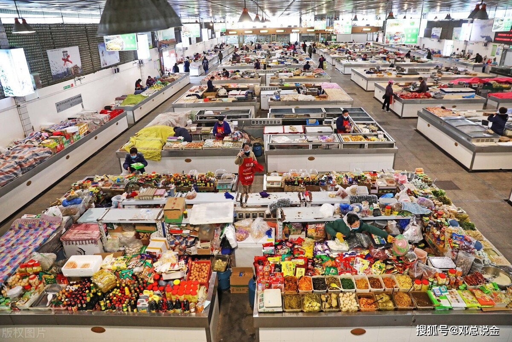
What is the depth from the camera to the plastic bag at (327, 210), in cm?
616.8
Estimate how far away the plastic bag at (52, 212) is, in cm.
632.8
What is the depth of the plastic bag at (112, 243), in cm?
632.8
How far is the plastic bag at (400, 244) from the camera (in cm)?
552.0
